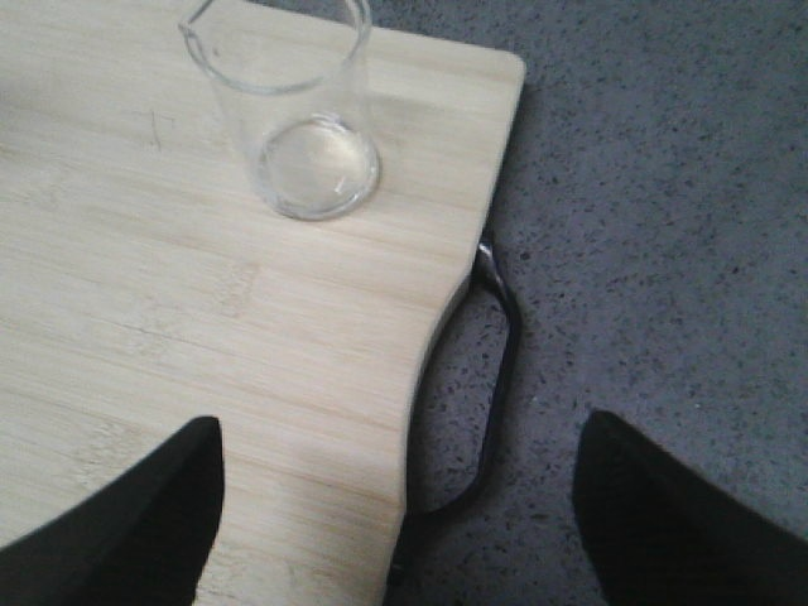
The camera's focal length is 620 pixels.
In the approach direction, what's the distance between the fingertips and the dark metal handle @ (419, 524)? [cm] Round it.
4 cm
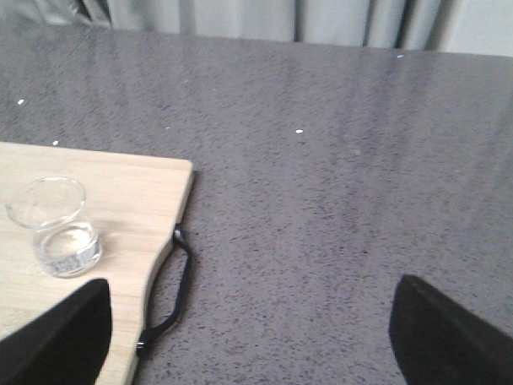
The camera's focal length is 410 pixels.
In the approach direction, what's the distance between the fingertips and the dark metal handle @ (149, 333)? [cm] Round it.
13 cm
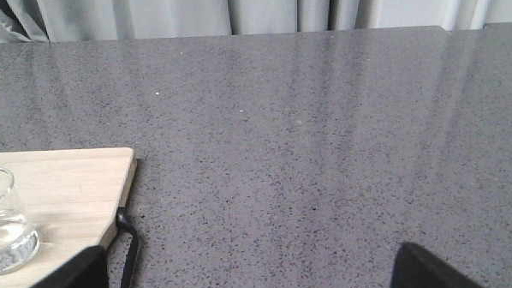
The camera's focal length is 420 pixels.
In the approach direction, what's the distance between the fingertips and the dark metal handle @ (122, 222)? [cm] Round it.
20 cm
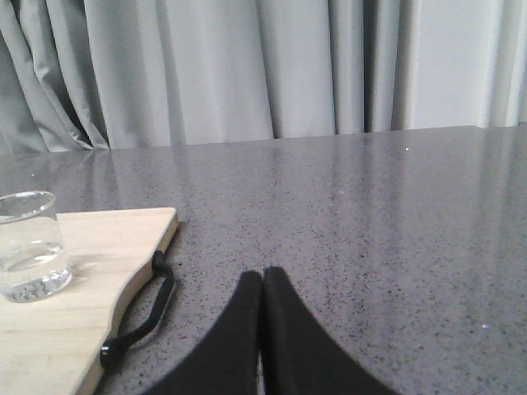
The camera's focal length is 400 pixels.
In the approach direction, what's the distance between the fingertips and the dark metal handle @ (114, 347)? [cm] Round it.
8 cm
